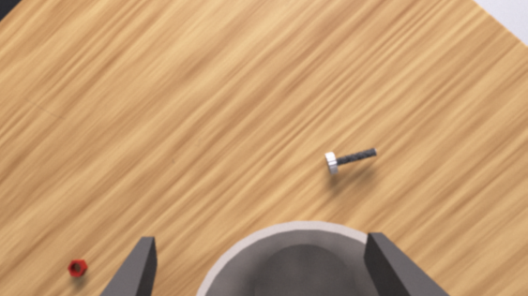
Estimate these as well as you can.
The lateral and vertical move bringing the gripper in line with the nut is 10.4 cm left and 8.7 cm down.
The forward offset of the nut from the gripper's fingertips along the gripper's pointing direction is 9.3 cm.
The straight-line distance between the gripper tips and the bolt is 11.2 cm.
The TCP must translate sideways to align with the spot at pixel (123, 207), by 7.4 cm left.
